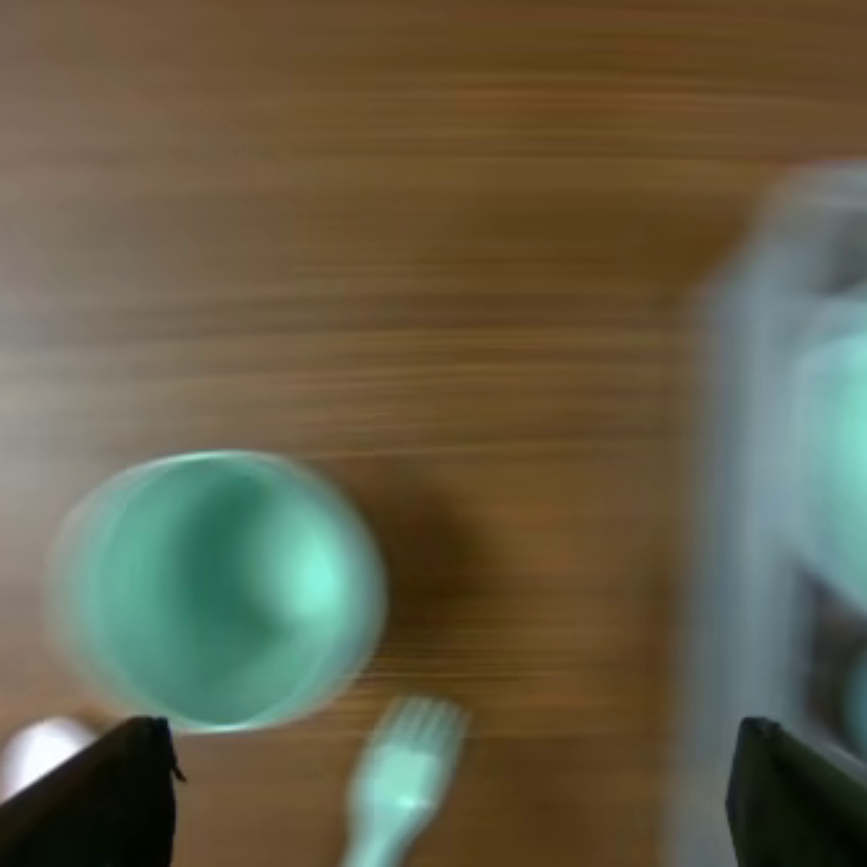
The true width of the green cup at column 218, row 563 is 7.4 centimetres.
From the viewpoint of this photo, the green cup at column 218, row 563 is 26.9 centimetres away.
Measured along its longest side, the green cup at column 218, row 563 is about 11.7 centimetres.
